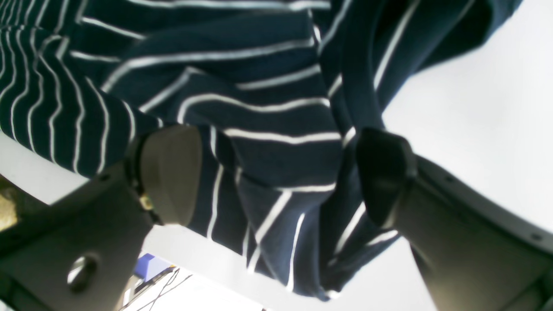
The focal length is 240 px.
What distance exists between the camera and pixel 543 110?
12.8cm

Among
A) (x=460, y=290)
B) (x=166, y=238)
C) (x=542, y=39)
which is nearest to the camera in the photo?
(x=460, y=290)

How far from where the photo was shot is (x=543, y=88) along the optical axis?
0.419 ft

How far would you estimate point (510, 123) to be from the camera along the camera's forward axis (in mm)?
133

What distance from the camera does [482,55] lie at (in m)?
0.134

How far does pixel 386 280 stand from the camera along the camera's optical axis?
161mm

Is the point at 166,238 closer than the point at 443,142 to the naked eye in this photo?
No

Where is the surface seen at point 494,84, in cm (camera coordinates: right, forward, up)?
(12.4, 13.3, 4.1)

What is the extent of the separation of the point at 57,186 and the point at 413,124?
1.078ft

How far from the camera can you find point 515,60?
130 millimetres

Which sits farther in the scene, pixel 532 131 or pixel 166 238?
pixel 166 238

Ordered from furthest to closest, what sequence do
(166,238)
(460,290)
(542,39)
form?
(166,238) → (542,39) → (460,290)

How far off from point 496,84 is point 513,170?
0.165 ft

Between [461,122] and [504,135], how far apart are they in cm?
2.3

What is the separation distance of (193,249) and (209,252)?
0.60 inches

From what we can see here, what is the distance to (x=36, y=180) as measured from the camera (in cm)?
24.9

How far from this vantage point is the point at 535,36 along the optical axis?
12.7cm

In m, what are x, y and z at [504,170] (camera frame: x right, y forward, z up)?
(0.131, 0.135, -0.008)

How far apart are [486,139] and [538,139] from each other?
25 millimetres

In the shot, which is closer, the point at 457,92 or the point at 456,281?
the point at 456,281

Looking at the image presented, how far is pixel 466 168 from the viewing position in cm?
14.1

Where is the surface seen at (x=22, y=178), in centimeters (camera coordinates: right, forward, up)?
(-27.8, 25.4, -2.4)

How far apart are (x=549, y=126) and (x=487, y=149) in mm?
32
